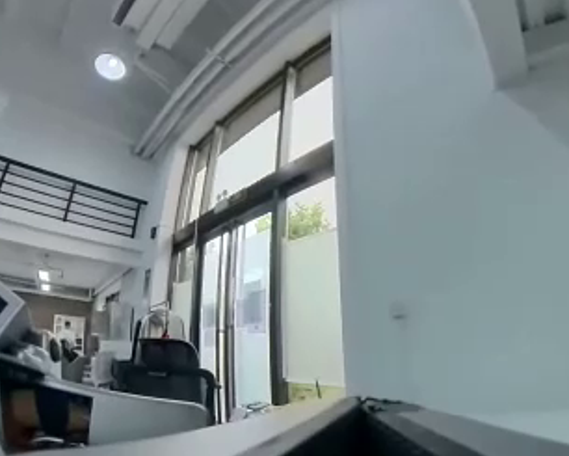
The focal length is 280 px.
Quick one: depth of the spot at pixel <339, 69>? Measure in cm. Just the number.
235.2
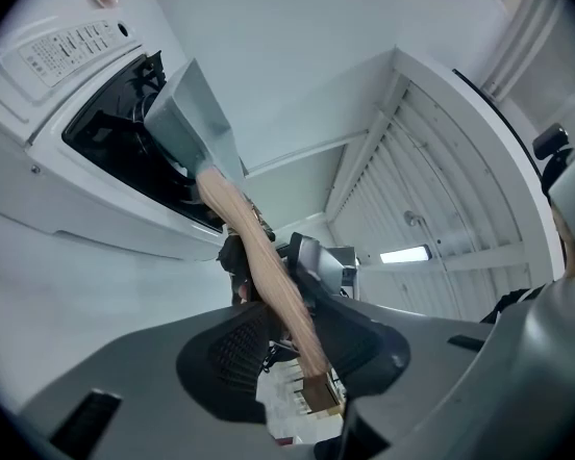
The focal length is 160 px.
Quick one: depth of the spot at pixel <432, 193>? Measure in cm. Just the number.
139.1
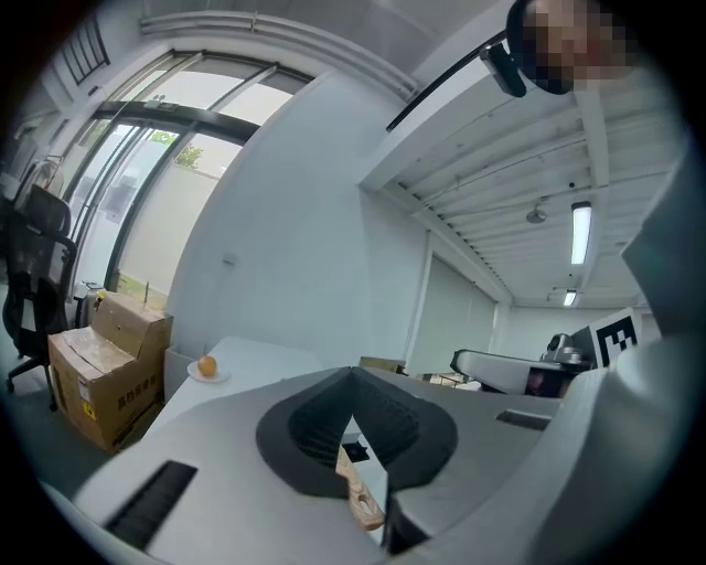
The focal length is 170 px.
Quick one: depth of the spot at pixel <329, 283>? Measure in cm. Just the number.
143.5
